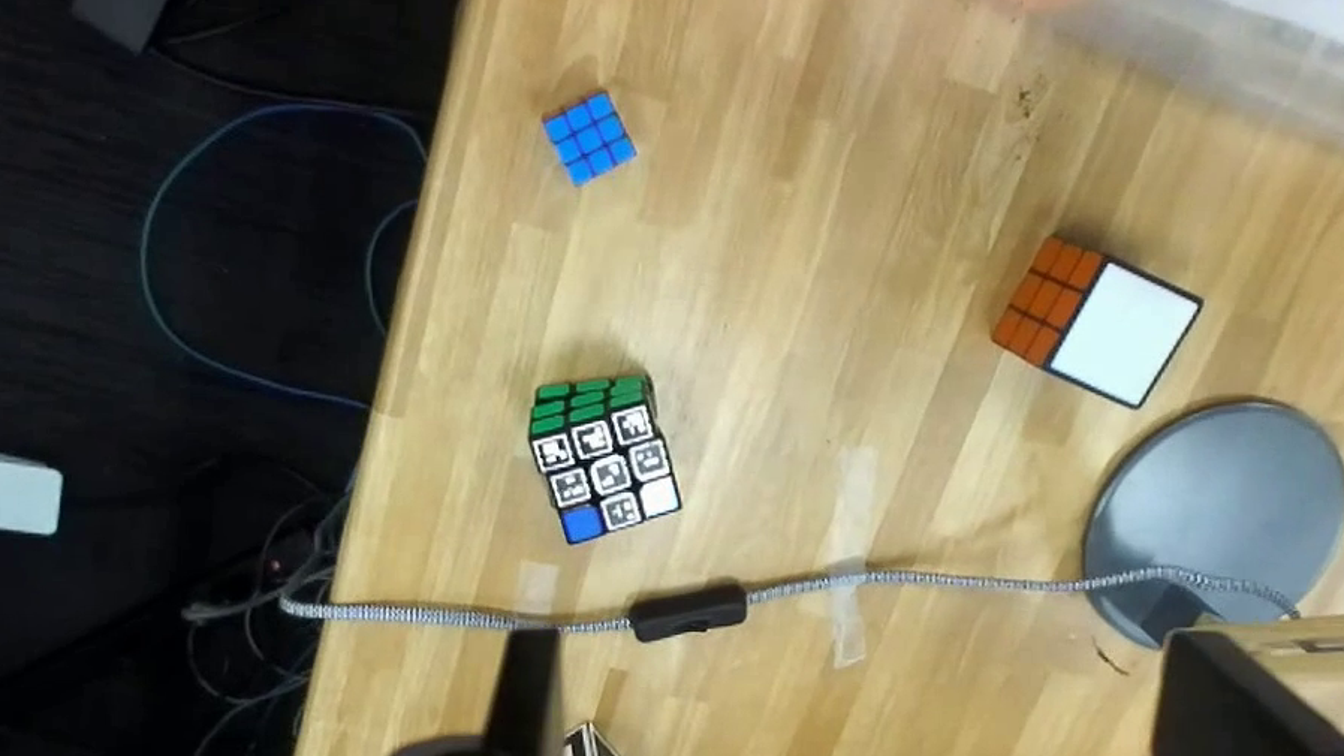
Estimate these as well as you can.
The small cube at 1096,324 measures 54 millimeters across.
